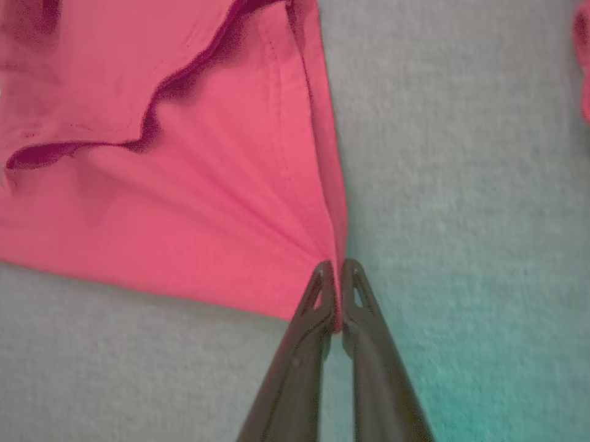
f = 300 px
how far away is the spot at pixel (11, 269) from the camera in this shot
Use centimeters. Just the number.
18.6

how far away is the spot at pixel (471, 348) from the camera in this shot
Use centimeters. Just the number.
9.7

how far away is the spot at pixel (184, 358) from the camera in this shot
Use centimeters. Just the number.
13.4

how far away is the spot at pixel (346, 226) from the camera in this shot
Use centimeters. Just the number.
12.0

